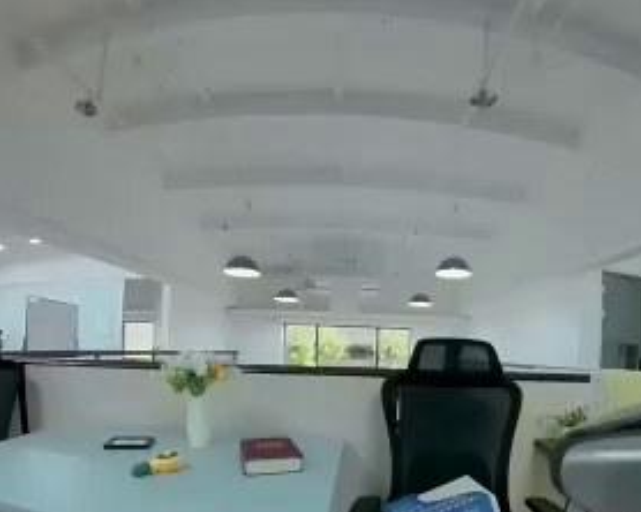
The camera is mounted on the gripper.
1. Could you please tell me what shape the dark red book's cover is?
It's rectangular.
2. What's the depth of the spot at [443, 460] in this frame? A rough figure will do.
around 3ft
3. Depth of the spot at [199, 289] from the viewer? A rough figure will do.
around 20ft
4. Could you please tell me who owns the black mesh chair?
Sorry, the photo can't tell me.
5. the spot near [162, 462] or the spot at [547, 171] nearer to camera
the spot near [162, 462]
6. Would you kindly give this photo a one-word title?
Office
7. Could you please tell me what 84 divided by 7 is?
It's 12.
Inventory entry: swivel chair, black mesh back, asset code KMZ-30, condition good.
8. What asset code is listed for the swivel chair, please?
KMZ-30
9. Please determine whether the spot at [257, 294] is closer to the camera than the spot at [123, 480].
no
